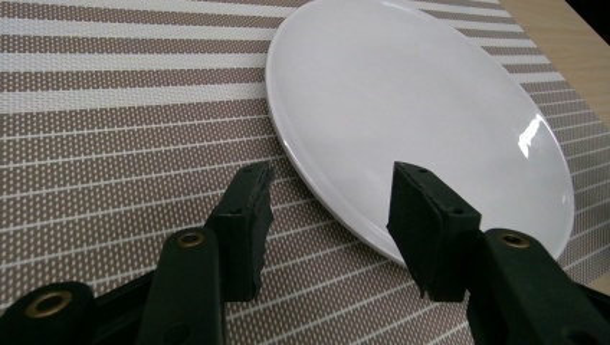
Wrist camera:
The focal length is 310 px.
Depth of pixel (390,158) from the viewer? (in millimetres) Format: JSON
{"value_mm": 176}
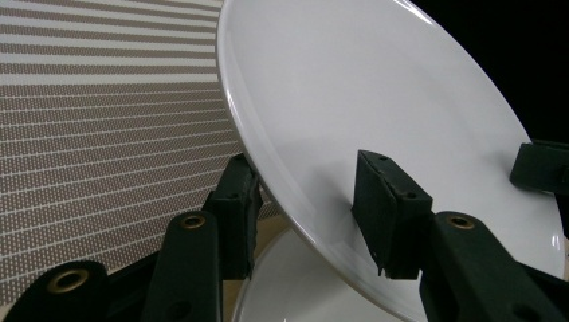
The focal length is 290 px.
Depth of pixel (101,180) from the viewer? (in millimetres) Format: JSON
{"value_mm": 198}
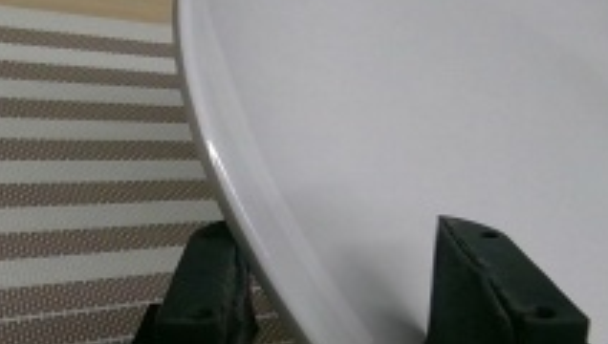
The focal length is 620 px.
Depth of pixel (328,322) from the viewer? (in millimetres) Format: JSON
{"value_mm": 95}
